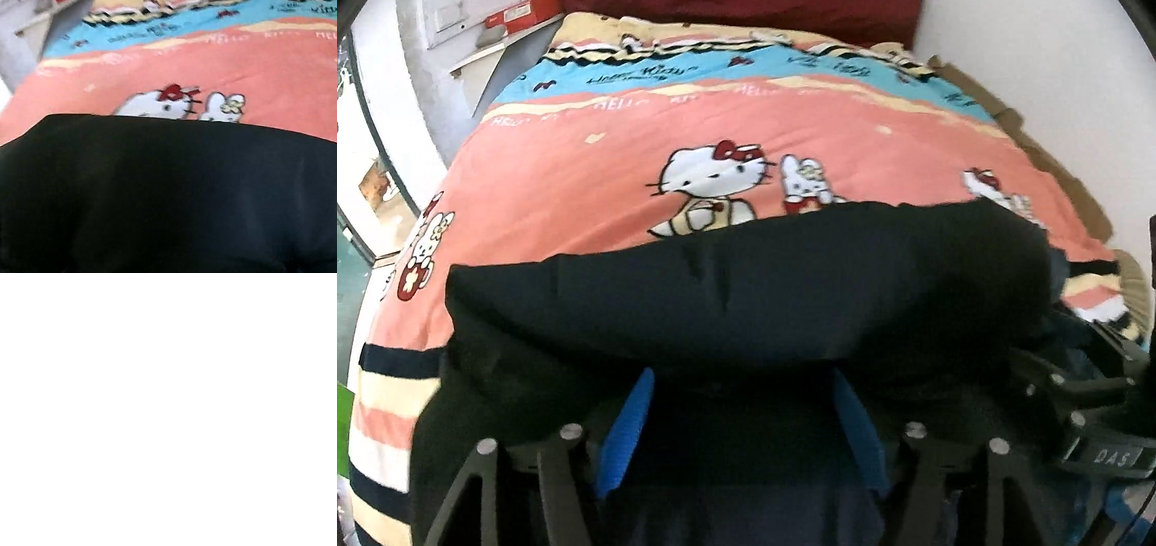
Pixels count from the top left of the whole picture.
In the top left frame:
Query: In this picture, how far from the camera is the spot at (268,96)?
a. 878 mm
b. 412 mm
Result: b.
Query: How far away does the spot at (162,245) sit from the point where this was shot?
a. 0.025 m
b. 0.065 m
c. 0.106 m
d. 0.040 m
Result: c.
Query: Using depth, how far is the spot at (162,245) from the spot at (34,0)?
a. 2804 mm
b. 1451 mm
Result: b.
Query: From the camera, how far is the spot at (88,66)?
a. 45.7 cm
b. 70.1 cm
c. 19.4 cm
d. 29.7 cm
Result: b.
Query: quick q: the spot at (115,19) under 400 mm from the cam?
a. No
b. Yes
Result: a.
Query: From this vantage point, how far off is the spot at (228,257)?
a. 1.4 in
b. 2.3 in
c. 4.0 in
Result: c.
